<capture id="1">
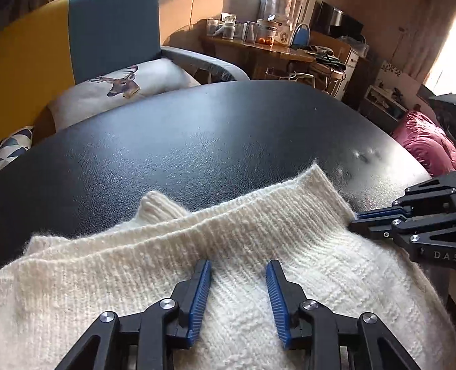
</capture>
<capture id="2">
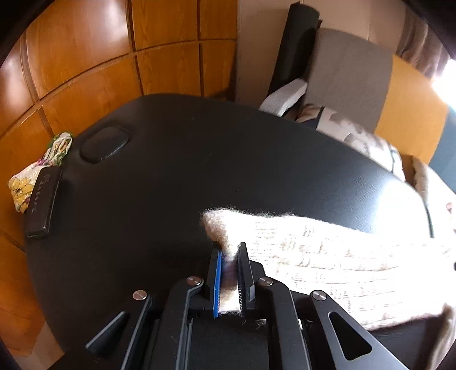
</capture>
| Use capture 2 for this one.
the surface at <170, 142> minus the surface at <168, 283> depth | 12.5 centimeters. |
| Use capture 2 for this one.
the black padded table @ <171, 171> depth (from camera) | 21.9 centimeters. |
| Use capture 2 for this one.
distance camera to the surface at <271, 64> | 77.2 centimeters. |
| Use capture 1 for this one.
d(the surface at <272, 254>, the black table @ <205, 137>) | 15.7 centimeters. |
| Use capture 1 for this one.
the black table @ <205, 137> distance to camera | 23.7 centimeters. |
